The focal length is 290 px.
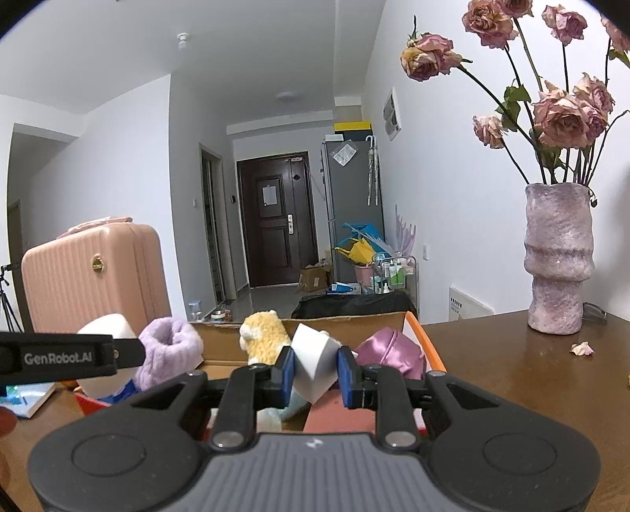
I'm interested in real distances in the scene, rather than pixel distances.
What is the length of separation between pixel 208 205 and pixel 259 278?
1.634 m

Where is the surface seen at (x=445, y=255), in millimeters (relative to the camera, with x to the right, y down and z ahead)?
(657, -148, 1382)

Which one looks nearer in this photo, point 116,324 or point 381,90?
point 116,324

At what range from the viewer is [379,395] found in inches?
3.10

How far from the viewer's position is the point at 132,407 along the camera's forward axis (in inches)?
2.49

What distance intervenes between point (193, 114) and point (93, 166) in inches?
51.45

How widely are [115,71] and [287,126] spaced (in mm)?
2798

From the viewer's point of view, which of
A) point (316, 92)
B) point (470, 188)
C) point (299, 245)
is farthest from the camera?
point (299, 245)

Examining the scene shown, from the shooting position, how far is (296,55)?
2.252 m

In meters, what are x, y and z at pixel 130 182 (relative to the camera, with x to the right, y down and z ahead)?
(-1.835, -1.005, 2.348)

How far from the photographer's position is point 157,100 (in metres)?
2.181

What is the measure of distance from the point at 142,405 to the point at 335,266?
2.961m

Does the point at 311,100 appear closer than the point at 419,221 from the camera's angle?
No

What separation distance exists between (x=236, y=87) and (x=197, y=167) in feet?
3.543

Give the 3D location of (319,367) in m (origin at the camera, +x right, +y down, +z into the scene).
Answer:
(0.002, 0.038, 0.132)

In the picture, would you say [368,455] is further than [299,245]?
No

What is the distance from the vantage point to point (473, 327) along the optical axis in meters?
0.450

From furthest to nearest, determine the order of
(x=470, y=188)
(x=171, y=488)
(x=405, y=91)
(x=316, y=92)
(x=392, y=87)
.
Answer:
1. (x=316, y=92)
2. (x=392, y=87)
3. (x=405, y=91)
4. (x=470, y=188)
5. (x=171, y=488)

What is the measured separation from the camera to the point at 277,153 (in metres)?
4.321

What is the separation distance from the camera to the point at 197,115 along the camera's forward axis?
2898mm

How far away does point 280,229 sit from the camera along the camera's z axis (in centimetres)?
460.6

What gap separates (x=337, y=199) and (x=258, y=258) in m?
2.225

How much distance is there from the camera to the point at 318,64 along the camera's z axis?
2.470 meters
